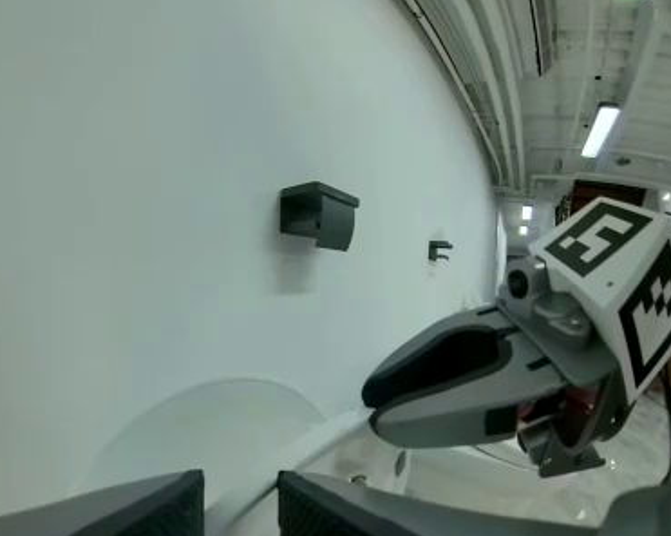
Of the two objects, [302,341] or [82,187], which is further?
[302,341]

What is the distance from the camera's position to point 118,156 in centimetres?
33.0

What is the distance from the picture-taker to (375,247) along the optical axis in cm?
100.0

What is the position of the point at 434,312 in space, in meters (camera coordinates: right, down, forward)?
(0.625, 0.255, 1.746)

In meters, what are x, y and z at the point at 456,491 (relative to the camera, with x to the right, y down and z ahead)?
(0.520, 0.778, 0.828)

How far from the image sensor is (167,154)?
397mm

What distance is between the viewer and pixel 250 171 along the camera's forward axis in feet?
1.790

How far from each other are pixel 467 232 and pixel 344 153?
77.31 inches

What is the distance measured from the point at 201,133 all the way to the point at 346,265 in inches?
21.01

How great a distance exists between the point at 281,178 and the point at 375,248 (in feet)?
1.570

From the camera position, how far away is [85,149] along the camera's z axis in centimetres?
28.8

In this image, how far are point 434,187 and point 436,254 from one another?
0.365 meters

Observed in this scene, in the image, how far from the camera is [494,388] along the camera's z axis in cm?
13.4

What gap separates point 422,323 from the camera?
1.542 metres

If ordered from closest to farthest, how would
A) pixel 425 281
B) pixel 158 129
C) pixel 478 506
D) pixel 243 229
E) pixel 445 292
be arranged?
pixel 158 129
pixel 243 229
pixel 478 506
pixel 425 281
pixel 445 292

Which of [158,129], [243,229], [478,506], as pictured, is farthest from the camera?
[478,506]

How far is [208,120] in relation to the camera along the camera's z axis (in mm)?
463

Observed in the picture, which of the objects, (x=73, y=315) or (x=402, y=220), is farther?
(x=402, y=220)

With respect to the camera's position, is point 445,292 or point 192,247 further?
point 445,292

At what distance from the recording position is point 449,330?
0.197 meters

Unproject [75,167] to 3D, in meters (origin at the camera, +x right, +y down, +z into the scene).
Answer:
(-0.344, -0.171, 0.275)

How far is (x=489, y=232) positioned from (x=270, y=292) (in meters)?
4.115

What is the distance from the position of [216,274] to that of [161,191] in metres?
0.178
